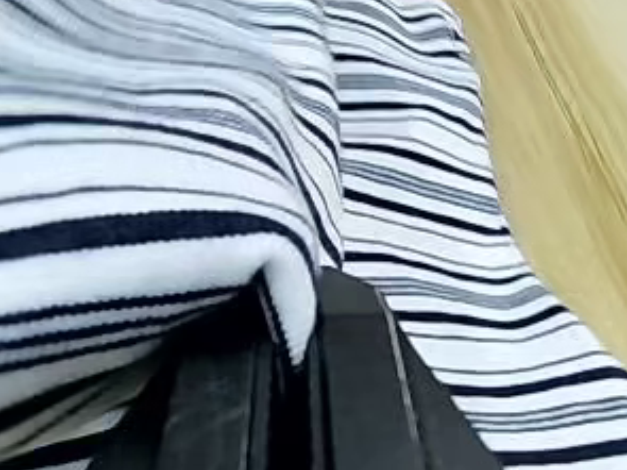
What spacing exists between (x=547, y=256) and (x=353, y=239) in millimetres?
60

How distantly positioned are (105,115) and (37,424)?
0.123 feet

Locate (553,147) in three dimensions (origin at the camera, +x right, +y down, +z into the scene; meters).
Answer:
(0.079, -0.029, 0.215)

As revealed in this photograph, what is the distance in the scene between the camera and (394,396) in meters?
0.066

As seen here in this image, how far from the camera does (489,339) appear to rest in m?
0.147

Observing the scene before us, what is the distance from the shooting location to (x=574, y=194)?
7.94 inches

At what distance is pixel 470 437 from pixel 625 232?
15.2 centimetres

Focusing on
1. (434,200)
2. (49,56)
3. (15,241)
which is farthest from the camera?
(434,200)

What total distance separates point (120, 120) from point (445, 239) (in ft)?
0.346

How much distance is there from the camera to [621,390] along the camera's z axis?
140mm

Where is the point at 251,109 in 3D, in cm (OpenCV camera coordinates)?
(-1.0, -2.0, 10.2)

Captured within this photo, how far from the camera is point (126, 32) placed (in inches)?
4.11

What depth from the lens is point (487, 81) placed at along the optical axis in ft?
0.767

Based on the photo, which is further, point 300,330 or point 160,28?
point 160,28

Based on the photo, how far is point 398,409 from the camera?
0.065 metres

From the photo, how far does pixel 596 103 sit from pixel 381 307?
18.7cm

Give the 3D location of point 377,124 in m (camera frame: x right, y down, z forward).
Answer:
(0.019, -0.033, 0.192)

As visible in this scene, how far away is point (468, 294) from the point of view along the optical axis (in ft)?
0.512

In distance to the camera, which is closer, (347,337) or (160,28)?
(347,337)

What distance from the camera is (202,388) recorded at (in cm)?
6.7

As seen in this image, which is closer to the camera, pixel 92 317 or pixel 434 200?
pixel 92 317

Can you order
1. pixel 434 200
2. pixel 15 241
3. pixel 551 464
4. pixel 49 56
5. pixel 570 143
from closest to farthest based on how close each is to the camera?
pixel 15 241 < pixel 49 56 < pixel 551 464 < pixel 434 200 < pixel 570 143
